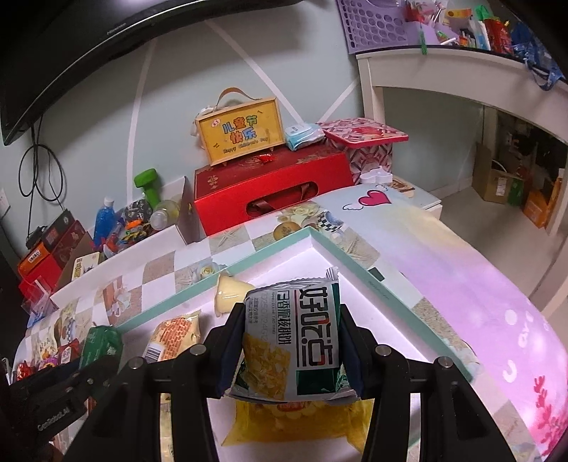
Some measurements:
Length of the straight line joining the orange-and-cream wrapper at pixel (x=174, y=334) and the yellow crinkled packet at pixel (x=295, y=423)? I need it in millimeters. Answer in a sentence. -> The distance is about 131 millimetres.
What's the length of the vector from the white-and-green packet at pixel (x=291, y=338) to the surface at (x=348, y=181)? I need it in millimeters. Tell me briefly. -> approx 426 millimetres
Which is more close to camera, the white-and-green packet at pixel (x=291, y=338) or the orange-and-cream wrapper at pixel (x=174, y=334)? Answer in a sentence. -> The white-and-green packet is the nearer one.
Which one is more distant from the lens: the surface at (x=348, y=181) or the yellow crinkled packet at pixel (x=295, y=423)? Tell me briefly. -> Looks like the surface at (x=348, y=181).
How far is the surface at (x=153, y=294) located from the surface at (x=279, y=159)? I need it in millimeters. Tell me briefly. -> Just about 367 millimetres.
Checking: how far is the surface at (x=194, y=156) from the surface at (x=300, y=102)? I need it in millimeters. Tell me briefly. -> 354 millimetres
